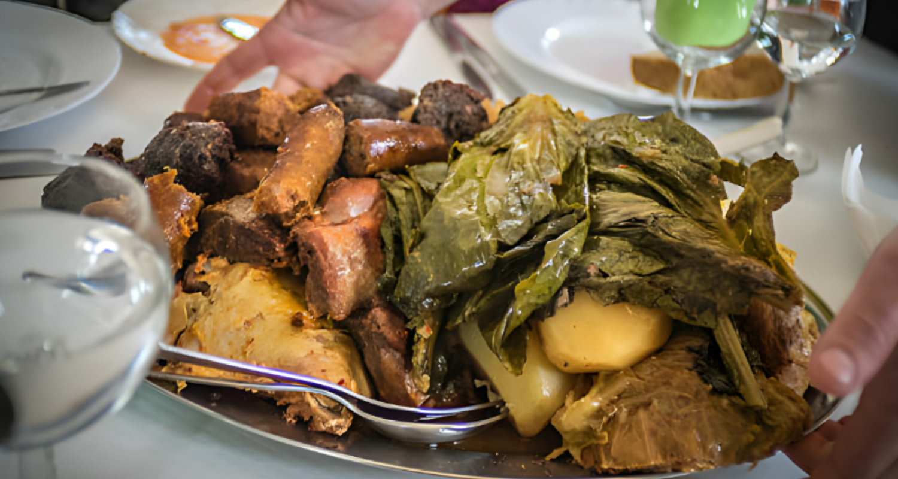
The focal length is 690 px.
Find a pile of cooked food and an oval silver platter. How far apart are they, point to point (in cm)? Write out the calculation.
Pile of cooked food: pixel (485, 263), depth ≈ 37.8 cm
Oval silver platter: pixel (416, 457), depth ≈ 36.4 cm
Difference across the image ≈ 10.8 cm
Depth difference = 37.8 - 36.4 = 1.4 cm
Distance = sqrt(difference across the image^2 + depth difference^2) = sqrt(10.8^2 + 1.4^2) = 10.9 cm
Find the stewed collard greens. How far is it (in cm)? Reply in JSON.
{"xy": [603, 250], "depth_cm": 37.1}
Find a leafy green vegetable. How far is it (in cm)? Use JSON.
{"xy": [682, 231], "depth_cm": 36.6}
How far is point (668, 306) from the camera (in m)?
0.36
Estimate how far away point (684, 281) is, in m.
0.36
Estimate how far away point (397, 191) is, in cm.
43.8
